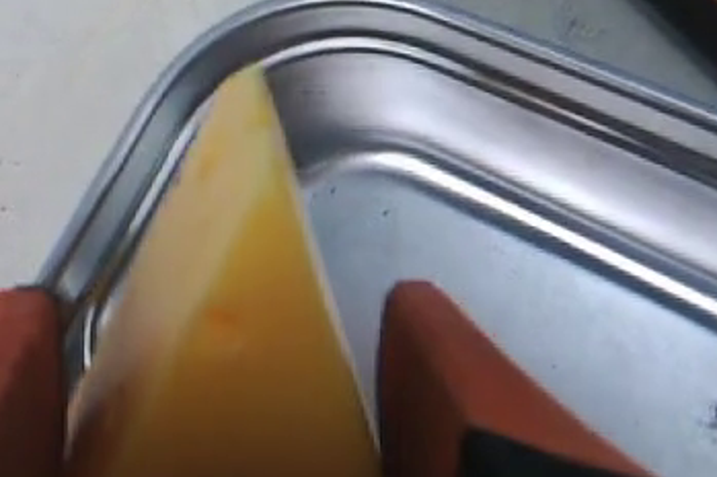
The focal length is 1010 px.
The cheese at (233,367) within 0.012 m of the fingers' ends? No.
